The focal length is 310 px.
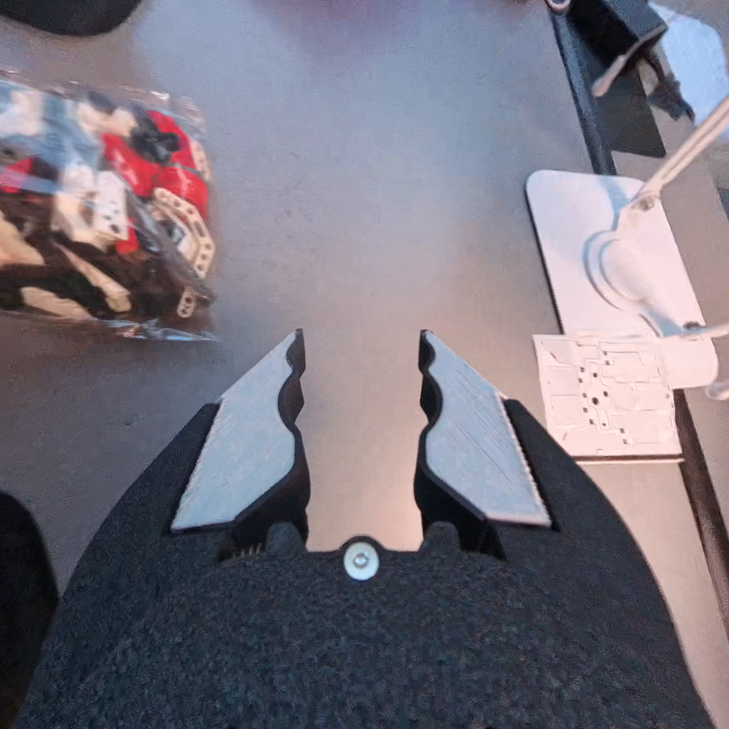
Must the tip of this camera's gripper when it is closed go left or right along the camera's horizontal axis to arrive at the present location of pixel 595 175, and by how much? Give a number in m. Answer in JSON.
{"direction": "right", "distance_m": 0.242}

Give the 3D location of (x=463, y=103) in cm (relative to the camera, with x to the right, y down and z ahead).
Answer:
(10.1, -26.5, 31.1)

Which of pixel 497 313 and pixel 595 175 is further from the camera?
pixel 595 175

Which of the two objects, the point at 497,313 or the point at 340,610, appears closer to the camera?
the point at 340,610

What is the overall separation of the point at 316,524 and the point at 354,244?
0.208 m

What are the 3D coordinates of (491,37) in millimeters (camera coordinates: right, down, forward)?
(143, -369, 345)

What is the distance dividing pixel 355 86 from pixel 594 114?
0.280 metres

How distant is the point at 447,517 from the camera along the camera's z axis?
70mm

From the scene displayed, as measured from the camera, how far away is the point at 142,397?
0.628 ft

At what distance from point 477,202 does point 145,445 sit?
1.074ft

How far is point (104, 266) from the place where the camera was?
175 millimetres

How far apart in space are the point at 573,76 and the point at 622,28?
8.5cm

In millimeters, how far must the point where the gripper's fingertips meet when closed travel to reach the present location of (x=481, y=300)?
153

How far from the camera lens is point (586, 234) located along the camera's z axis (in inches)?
11.80

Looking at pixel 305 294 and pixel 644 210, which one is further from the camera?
pixel 644 210

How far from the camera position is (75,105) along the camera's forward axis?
7.22 inches

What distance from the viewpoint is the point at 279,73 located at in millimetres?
272

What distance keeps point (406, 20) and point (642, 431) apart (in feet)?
1.526

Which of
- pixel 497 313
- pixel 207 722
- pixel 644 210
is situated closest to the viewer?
pixel 207 722

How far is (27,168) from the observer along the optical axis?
0.160 metres

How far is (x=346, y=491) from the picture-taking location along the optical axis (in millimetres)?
204

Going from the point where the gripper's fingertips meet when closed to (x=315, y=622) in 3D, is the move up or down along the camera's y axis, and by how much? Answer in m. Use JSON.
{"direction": "down", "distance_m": 0.052}

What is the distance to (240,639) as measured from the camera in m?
0.043

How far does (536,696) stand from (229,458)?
68 millimetres

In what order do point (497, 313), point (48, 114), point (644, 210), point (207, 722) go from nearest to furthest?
point (207, 722), point (48, 114), point (497, 313), point (644, 210)

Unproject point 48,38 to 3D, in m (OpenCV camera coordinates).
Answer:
(-0.241, -0.249, 0.234)

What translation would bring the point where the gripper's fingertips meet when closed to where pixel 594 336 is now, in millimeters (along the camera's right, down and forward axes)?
(205, -11, 120)
